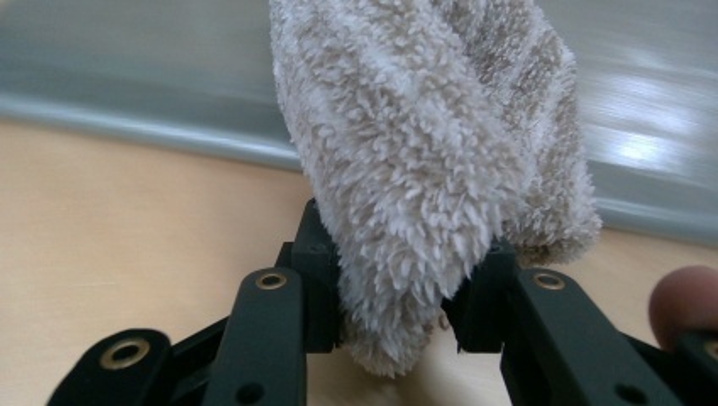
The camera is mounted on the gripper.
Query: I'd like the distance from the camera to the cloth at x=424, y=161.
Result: 2.9 inches
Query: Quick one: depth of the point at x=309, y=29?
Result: 3.6 inches
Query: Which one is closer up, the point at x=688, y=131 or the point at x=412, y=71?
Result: the point at x=412, y=71
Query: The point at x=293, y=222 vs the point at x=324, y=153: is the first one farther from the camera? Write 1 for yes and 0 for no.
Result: 1
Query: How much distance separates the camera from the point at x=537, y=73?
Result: 4.1 inches
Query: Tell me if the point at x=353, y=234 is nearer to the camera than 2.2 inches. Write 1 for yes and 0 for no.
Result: 0
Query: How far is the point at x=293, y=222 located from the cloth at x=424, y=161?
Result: 2.4 inches
